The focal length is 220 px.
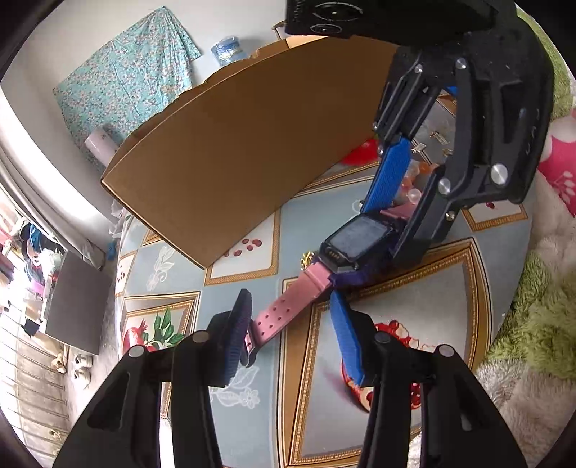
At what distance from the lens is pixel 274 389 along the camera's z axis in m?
0.107

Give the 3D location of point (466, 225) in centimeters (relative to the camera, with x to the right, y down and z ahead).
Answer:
(12.0, -1.2, 11.3)

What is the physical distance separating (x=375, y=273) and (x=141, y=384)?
0.391ft

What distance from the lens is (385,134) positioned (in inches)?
4.19

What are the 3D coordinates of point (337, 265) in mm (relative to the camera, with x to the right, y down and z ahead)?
(25, 12, 110)

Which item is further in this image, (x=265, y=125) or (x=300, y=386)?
(x=265, y=125)

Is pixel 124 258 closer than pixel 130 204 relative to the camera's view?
No

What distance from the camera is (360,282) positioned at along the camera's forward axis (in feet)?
0.373

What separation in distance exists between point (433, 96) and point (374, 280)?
10.9 cm

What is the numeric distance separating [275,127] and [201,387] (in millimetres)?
147

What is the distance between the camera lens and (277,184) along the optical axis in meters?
0.168

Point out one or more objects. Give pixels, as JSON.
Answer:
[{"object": "floral teal cloth", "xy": [126, 68]}, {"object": "white wall", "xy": [43, 65]}, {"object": "pale floor", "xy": [32, 392]}, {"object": "grey cabinet", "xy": [77, 302]}]

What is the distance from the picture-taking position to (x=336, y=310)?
10.0 centimetres

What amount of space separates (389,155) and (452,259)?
0.073 metres

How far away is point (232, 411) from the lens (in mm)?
105

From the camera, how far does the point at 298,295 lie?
4.57 inches

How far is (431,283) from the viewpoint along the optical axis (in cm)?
10.6
